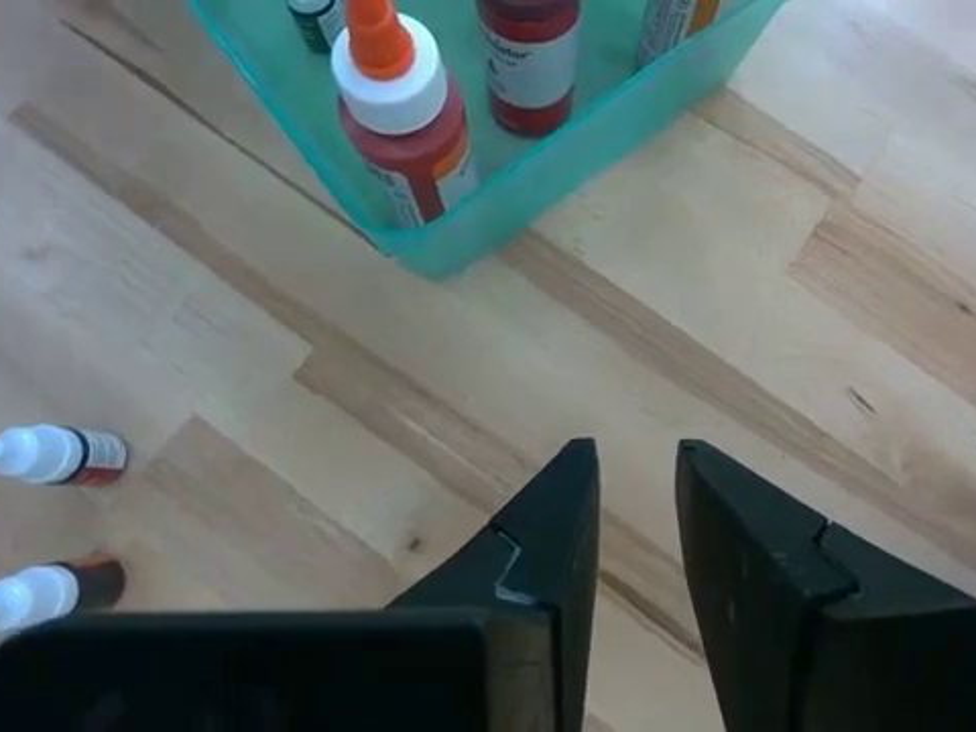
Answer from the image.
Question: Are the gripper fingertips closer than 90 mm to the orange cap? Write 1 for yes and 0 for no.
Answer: 0

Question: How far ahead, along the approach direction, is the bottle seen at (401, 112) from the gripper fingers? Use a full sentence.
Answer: The approach-axis offset between the TCP and the bottle seen at (401, 112) is 83 mm.

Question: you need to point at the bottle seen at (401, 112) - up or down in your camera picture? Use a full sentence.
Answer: To point straight at the bottle seen at (401, 112), the robot's hand shifts in its camera picture up.

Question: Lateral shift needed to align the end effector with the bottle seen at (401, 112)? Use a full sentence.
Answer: The left/right displacement of the bottle seen at (401, 112) relative to the tool tip is 58 mm left.

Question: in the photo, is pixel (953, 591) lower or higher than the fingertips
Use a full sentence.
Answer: Pixel (953, 591) is lower in the photo.

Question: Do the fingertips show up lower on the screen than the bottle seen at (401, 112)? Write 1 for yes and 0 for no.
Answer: 1.

